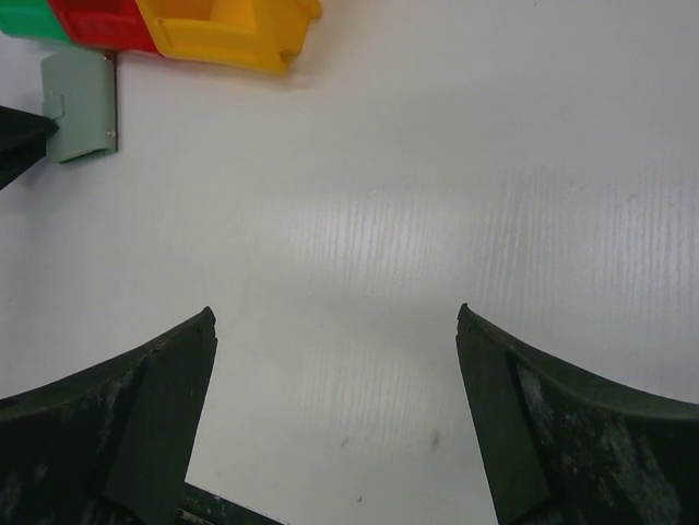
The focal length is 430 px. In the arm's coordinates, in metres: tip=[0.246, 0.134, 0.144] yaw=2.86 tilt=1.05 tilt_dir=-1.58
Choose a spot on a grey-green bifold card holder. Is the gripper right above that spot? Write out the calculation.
Grey-green bifold card holder: at (79, 77)
Spot straight below the gripper: (432, 317)
Error right in the image ≈ -0.319 m
Error up in the image ≈ 0.225 m
Image right, in the arm's axes = (cos(yaw), sin(yaw)) = (cos(2.86), sin(2.86)) = (-0.961, 0.278)
Image up, in the arm's axes = (-sin(yaw), cos(yaw)) = (-0.278, -0.961)
Move = error right × image right + error up × image up = -0.319 × (-0.961, 0.278) + 0.225 × (-0.278, -0.961) = (0.244, -0.305) m
New position = tip + move = (0.246, 0.134) + (0.244, -0.305) = (0.490, -0.171) m
Length of the move = √(0.244² + (-0.305)²) = 0.391 m
Lined up (within 0.02 m)? 0.391 ≥ 0.02, so no
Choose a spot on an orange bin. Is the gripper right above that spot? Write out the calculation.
Orange bin: at (248, 33)
Spot straight below the gripper: (432, 317)
Error right in the image ≈ -0.106 m
Error up in the image ≈ 0.191 m
Image right, in the arm's axes = (cos(yaw), sin(yaw)) = (cos(2.86), sin(2.86)) = (-0.961, 0.278)
Image up, in the arm's axes = (-sin(yaw), cos(yaw)) = (-0.278, -0.961)
Move = error right × image right + error up × image up = -0.106 × (-0.961, 0.278) + 0.191 × (-0.278, -0.961) = (0.049, -0.213) m
New position = tip + move = (0.246, 0.134) + (0.049, -0.213) = (0.295, -0.079) m
Length of the move = √(0.049² + (-0.213)²) = 0.219 m
Lined up (within 0.02 m)? 0.219 ≥ 0.02, so no
